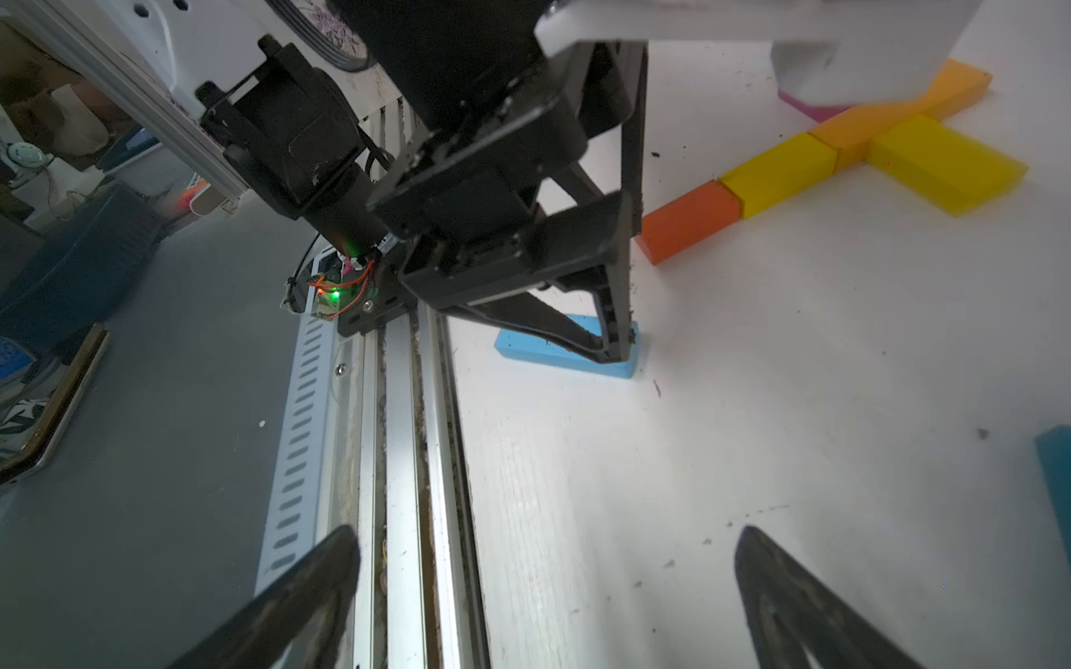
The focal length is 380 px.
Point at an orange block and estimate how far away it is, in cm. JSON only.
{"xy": [686, 229], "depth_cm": 23.9}
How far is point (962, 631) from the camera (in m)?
0.127
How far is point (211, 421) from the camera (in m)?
0.321
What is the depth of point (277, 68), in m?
0.242
